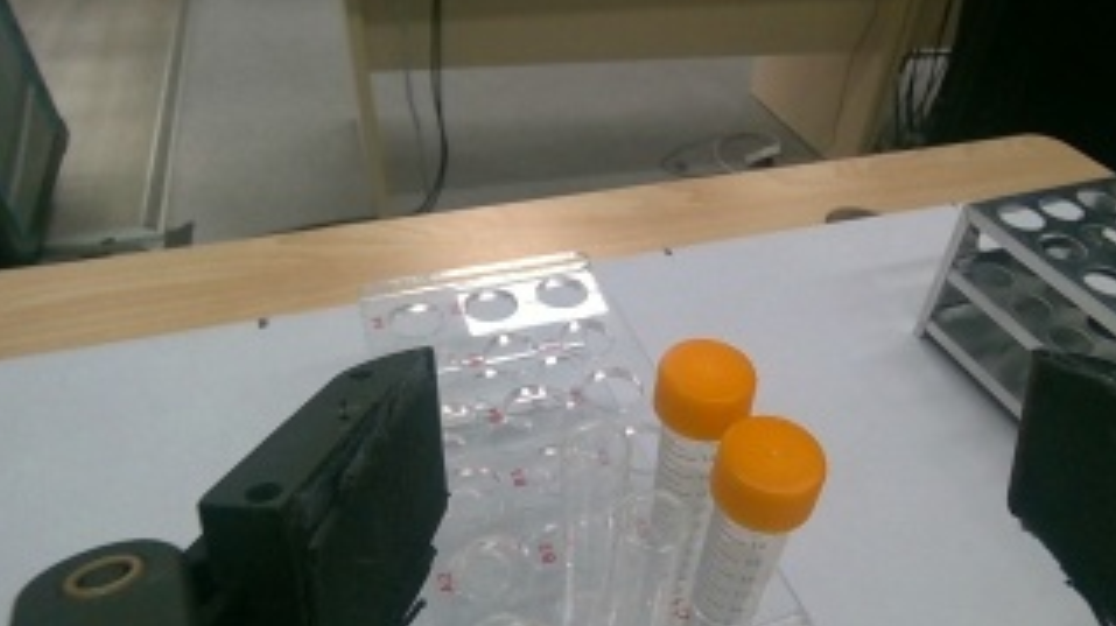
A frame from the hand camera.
What's the grasp width for the orange cap located at 771,459 (metres)? Number only.
0.019

How far away from the viewer does the orange cap located at 771,459 sit (metres)? Number only.
0.141

